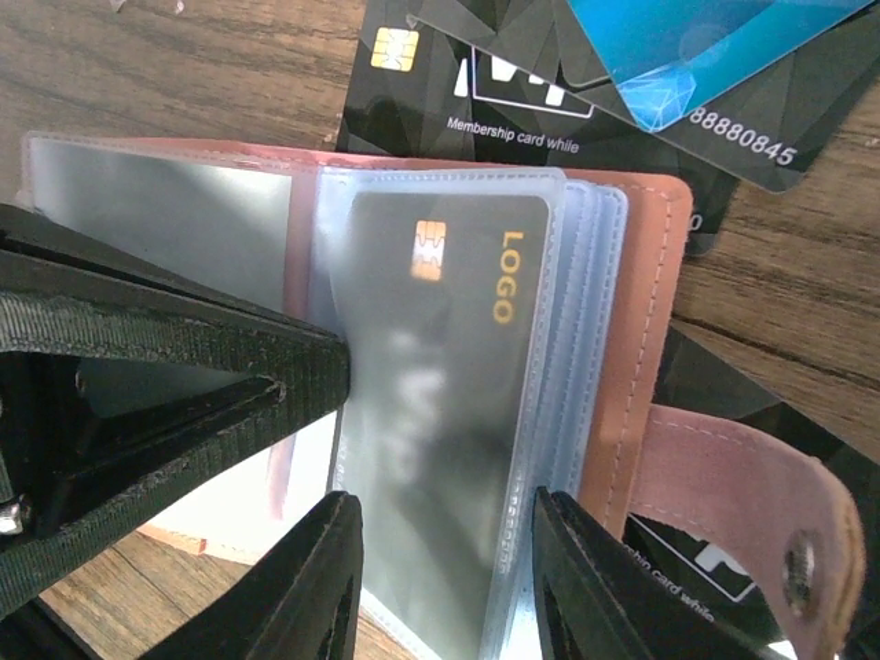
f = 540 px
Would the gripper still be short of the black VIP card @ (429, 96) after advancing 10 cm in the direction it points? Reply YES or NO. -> NO.
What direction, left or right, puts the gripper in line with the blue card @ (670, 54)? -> right
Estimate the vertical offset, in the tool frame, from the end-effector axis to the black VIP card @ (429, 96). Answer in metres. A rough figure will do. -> 0.07 up
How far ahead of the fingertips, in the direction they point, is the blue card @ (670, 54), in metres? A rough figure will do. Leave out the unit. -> 0.03
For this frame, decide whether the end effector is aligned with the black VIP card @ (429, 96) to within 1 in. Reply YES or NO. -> NO.
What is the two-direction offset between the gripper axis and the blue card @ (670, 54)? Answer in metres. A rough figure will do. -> 0.04 right and 0.08 up
